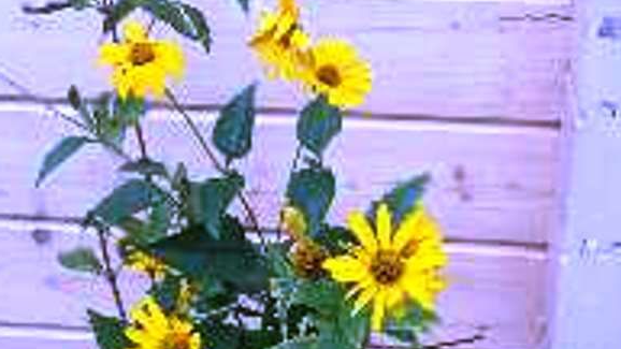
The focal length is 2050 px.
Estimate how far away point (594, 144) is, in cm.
144.8
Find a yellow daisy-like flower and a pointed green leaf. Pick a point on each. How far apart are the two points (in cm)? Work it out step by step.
Yellow daisy-like flower: pixel (391, 263), depth ≈ 118.7 cm
Pointed green leaf: pixel (236, 125), depth ≈ 132.3 cm
Difference across the image ≈ 13.2 cm
Depth difference = 132.3 - 118.7 = 13.6 cm
Total distance = √(difference across the image² + depth difference²) = √(13.2² + 13.6²) = 19.0 cm
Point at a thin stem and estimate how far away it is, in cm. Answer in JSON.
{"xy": [216, 162], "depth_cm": 134.4}
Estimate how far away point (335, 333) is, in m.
1.231
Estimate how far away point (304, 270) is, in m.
1.282
